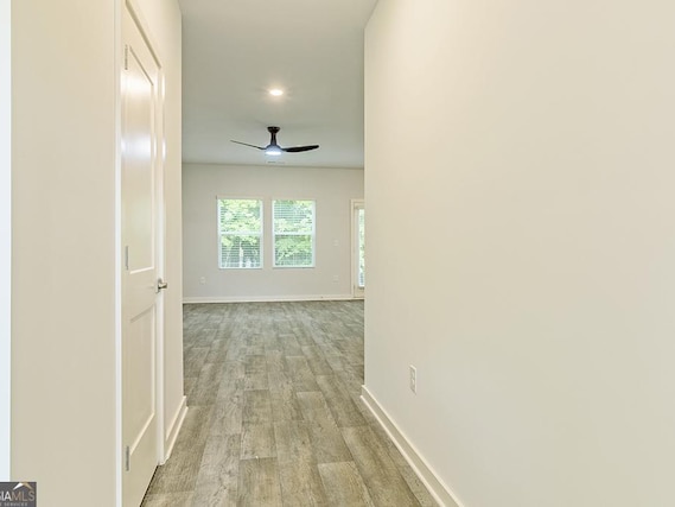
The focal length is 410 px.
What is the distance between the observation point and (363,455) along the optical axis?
2204 mm

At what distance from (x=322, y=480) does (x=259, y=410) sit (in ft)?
3.13

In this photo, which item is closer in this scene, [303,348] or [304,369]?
[304,369]

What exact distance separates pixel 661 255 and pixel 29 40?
1377 mm

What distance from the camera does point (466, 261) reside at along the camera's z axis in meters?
1.58

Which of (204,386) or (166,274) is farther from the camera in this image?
(204,386)

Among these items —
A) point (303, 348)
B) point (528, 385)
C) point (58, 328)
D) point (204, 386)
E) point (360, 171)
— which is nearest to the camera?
point (58, 328)

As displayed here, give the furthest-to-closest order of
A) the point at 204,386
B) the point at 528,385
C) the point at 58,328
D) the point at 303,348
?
the point at 303,348
the point at 204,386
the point at 528,385
the point at 58,328

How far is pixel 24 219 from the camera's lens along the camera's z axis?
877mm

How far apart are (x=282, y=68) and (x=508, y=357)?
3270 mm

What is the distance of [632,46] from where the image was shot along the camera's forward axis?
869 millimetres

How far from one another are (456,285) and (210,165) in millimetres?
7150

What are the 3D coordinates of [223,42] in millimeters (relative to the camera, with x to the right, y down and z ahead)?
(-880, -1631, 3204)

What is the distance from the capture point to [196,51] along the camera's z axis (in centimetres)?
338

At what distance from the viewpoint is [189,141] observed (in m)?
6.28

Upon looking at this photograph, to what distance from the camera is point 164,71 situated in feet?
7.36

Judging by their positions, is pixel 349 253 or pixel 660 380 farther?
pixel 349 253

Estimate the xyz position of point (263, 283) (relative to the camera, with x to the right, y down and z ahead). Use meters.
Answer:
(-1.45, 0.59, 8.17)

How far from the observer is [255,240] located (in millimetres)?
8145

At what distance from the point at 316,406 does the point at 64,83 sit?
7.91 ft

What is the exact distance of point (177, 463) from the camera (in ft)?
6.87

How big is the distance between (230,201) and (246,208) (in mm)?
320

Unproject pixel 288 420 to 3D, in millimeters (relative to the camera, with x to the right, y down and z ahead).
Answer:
(-309, 1064, 2635)
